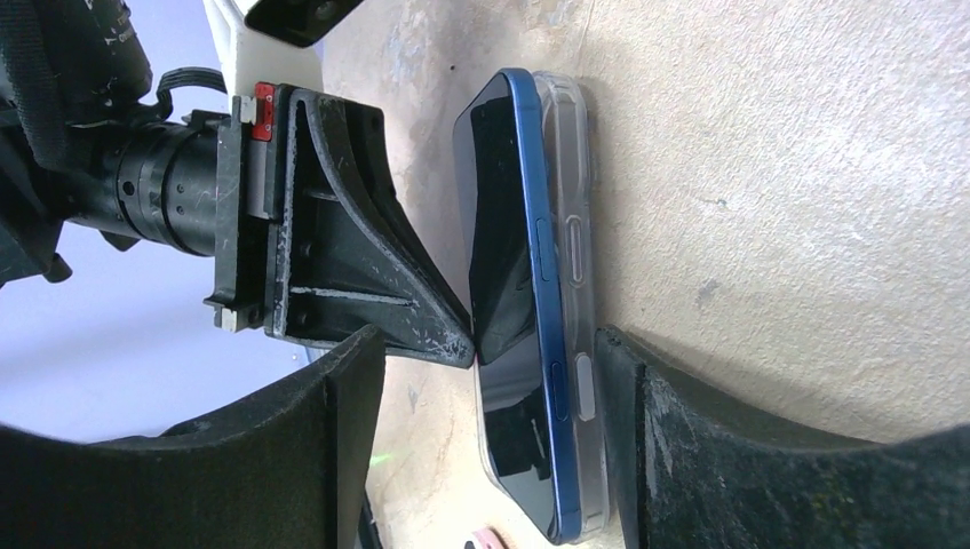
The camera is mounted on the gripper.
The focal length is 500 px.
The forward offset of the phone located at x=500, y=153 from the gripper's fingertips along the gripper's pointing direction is 5 cm.
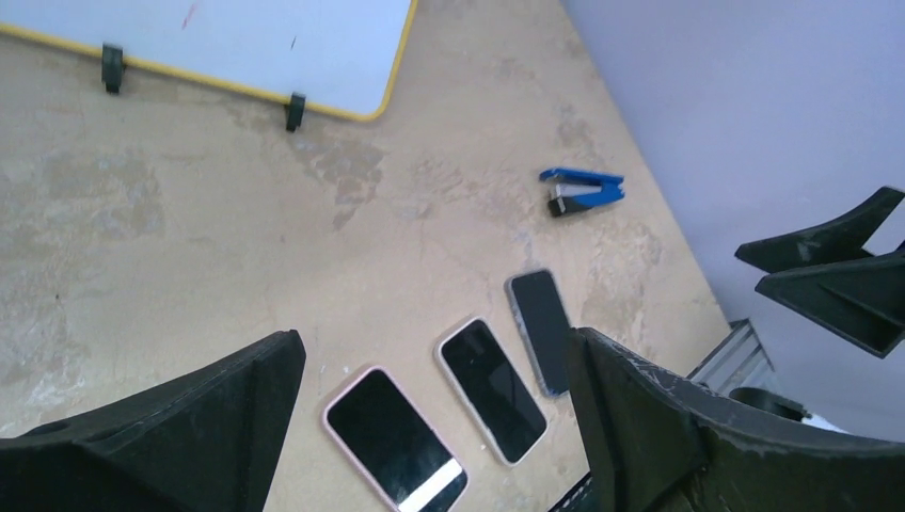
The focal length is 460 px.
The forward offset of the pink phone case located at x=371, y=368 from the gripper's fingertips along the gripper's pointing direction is 13 cm.
